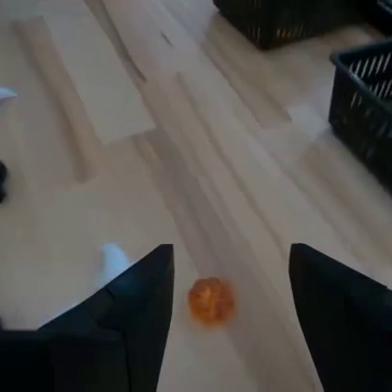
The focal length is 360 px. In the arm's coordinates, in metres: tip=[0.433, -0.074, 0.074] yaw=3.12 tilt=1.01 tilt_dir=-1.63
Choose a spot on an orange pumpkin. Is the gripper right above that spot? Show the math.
Orange pumpkin: at (211, 302)
Where the gripper would land: (209, 335)
Error right in the picture ≈ 0.001 m
Error up in the picture ≈ 0.015 m
Picture right, in the arm's axes = (cos(yaw), sin(yaw)) = (cos(3.12), sin(3.12)) = (-1.000, 0.022)
Picture up, in the arm's axes = (-sin(yaw), cos(yaw)) = (-0.022, -1.000)
Move = error right * picture right + error up * picture up = 0.001 * (-1.000, 0.022) + 0.015 * (-0.022, -1.000) = (-0.001, -0.015) m
Goal = tip + move = (0.433, -0.074) + (-0.001, -0.015) = (0.432, -0.089) m
Length of the move = sqrt((-0.001)^2 + (-0.015)^2) = 0.015 m
Lined up (within 0.02 m)? 0.015 < 0.02, so yes
